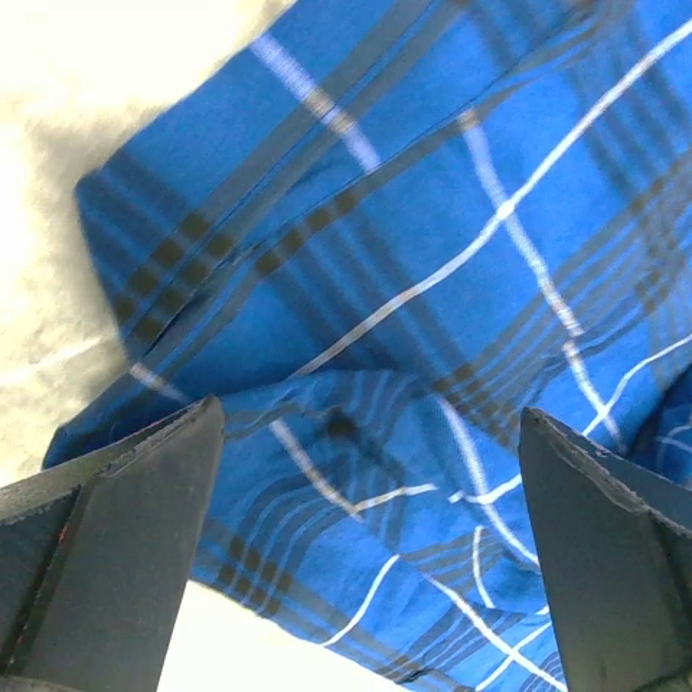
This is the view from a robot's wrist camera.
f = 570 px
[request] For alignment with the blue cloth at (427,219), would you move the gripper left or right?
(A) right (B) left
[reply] (A)
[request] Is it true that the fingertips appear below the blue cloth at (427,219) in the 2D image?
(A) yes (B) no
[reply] (A)
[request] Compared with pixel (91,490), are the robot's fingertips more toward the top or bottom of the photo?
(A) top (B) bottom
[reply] (A)
